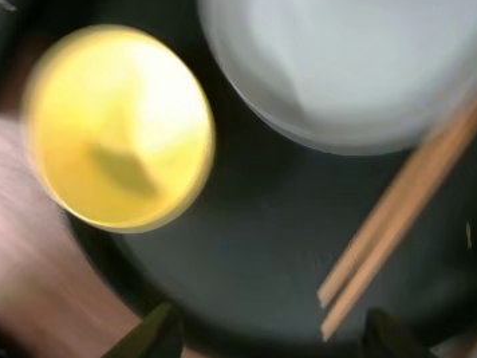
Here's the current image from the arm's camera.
Laterally, the chopsticks lie away from the gripper tips by 10.3 cm to the right.
The camera's distance to the chopsticks comes out to 27.7 cm.
